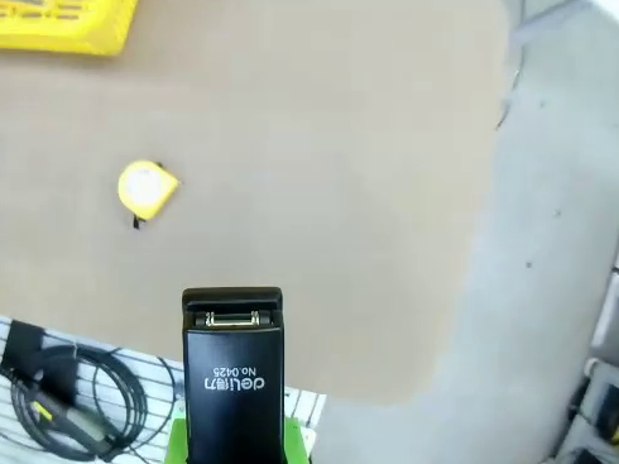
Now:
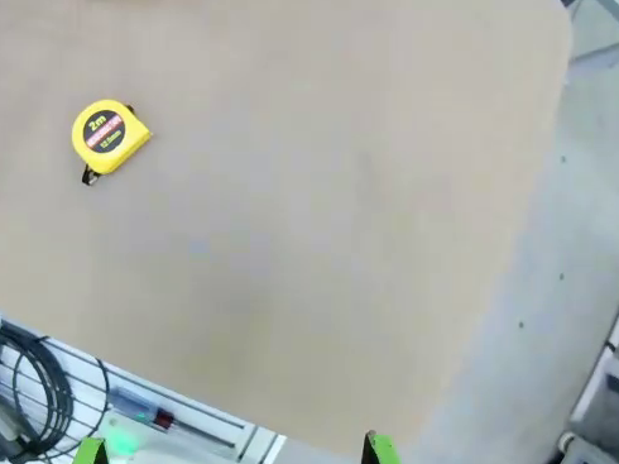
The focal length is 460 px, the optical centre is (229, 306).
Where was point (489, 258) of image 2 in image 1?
[459, 229]
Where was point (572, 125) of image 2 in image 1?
[545, 69]
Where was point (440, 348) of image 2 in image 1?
[431, 306]
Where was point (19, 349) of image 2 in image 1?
[94, 364]
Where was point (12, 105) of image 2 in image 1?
[62, 175]
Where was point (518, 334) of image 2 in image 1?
[525, 274]
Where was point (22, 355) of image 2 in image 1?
[97, 368]
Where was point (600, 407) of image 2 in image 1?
[618, 330]
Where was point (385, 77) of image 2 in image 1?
[353, 102]
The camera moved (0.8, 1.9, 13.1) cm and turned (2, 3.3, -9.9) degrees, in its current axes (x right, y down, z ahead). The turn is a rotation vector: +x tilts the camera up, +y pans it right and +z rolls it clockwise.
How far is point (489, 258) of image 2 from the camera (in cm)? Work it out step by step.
Same point in image 1: (459, 229)
Lens distortion: too large to triangulate
Depth by eye ≈ 41.3 cm
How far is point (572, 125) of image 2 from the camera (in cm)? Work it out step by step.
Same point in image 1: (545, 69)
Lens distortion: too large to triangulate
Depth by eye ≈ 123.2 cm
